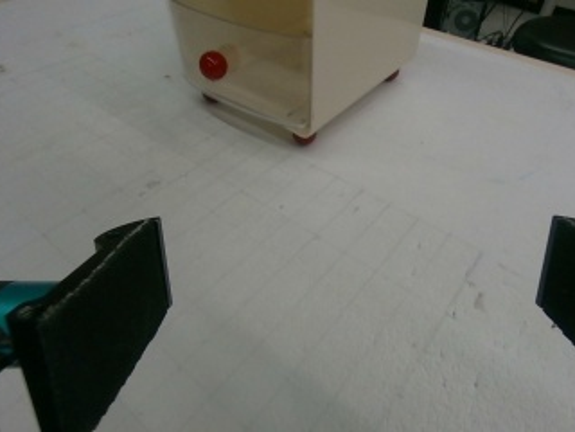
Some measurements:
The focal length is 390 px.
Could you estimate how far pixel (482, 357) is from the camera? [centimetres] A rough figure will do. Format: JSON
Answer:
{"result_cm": 17}
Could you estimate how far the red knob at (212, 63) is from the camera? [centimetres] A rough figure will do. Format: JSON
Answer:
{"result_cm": 24}
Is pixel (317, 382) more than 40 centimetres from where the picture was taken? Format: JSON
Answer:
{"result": false}
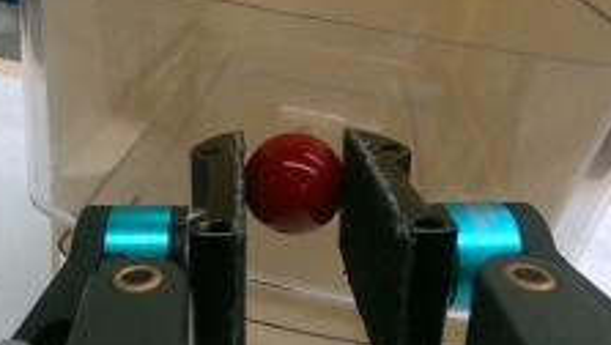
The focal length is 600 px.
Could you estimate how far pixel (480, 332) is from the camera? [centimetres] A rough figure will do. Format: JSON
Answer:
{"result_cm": 7}
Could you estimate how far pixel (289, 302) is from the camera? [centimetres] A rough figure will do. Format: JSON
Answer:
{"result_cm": 15}
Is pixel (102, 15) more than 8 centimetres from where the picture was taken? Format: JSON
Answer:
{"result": true}
